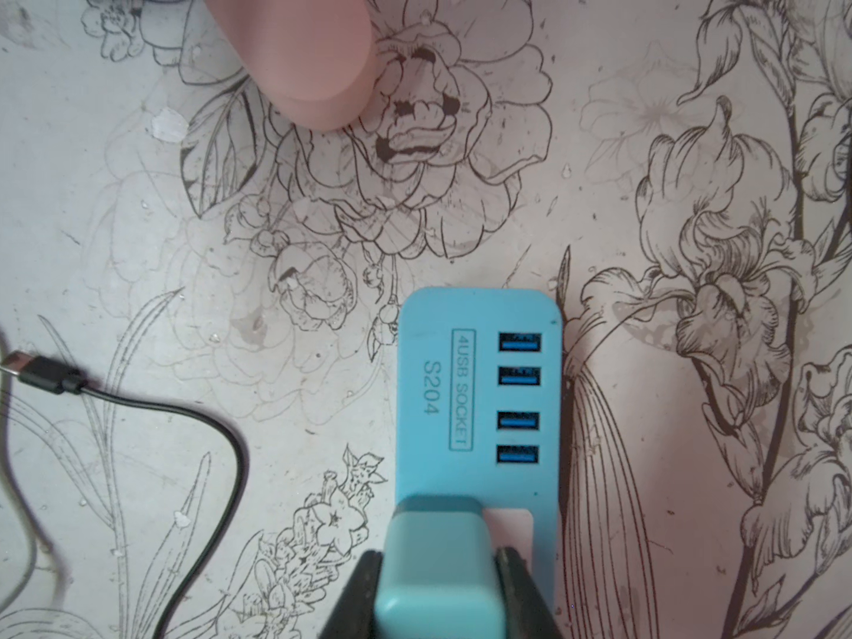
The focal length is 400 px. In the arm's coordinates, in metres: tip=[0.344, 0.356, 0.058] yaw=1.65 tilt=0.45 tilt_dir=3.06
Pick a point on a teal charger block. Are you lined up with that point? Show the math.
Teal charger block: pixel (436, 612)
Going straight down, the gripper lands at: (440, 574)
Gap right in the picture ≈ -0.003 m
Gap up in the picture ≈ 0.006 m (measured in the arm's xy plane; from this camera angle, the point appears below the landing spot)
Picture right, in the arm's axes = (cos(yaw), sin(yaw)) = (cos(1.65), sin(1.65)) = (-0.079, 0.997)
Picture up, in the arm's axes = (-sin(yaw), cos(yaw)) = (-0.997, -0.079)
Move = gap right * picture right + gap up * picture up = -0.003 * (-0.079, 0.997) + 0.006 * (-0.997, -0.079) = (-0.006, -0.003) m
Goal = tip + move = (0.344, 0.356) + (-0.006, -0.003) = (0.338, 0.353) m
Length of the move = sqrt((-0.006)^2 + (-0.003)^2) = 0.007 m
Lined up (within 0.02 m)? 0.007 < 0.02, so yes
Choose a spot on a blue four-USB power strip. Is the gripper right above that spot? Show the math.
Blue four-USB power strip: pixel (431, 399)
Going straight down, the gripper lands at: (440, 574)
Gap right in the picture ≈ 0.000 m
Gap up in the picture ≈ 0.036 m
Picture right, in the arm's axes = (cos(yaw), sin(yaw)) = (cos(1.65), sin(1.65)) = (-0.079, 0.997)
Picture up, in the arm's axes = (-sin(yaw), cos(yaw)) = (-0.997, -0.079)
Move = gap right * picture right + gap up * picture up = 0.000 * (-0.079, 0.997) + 0.036 * (-0.997, -0.079) = (-0.036, -0.003) m
Goal = tip + move = (0.344, 0.356) + (-0.036, -0.003) = (0.308, 0.353) m
Length of the move = sqrt((-0.036)^2 + (-0.003)^2) = 0.036 m
Lined up (within 0.02 m)? 0.036 >= 0.02, so no
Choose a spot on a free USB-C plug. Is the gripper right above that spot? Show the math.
Free USB-C plug: pixel (33, 368)
Going straight down, the gripper lands at: (440, 574)
Gap right in the picture ≈ -0.132 m
Gap up in the picture ≈ 0.043 m
Picture right, in the arm's axes = (cos(yaw), sin(yaw)) = (cos(1.65), sin(1.65)) = (-0.079, 0.997)
Picture up, in the arm's axes = (-sin(yaw), cos(yaw)) = (-0.997, -0.079)
Move = gap right * picture right + gap up * picture up = -0.132 * (-0.079, 0.997) + 0.043 * (-0.997, -0.079) = (-0.032, -0.135) m
Goal = tip + move = (0.344, 0.356) + (-0.032, -0.135) = (0.312, 0.221) m
Length of the move = sqrt((-0.032)^2 + (-0.135)^2) = 0.139 m
Lined up (within 0.02 m)? 0.139 >= 0.02, so no
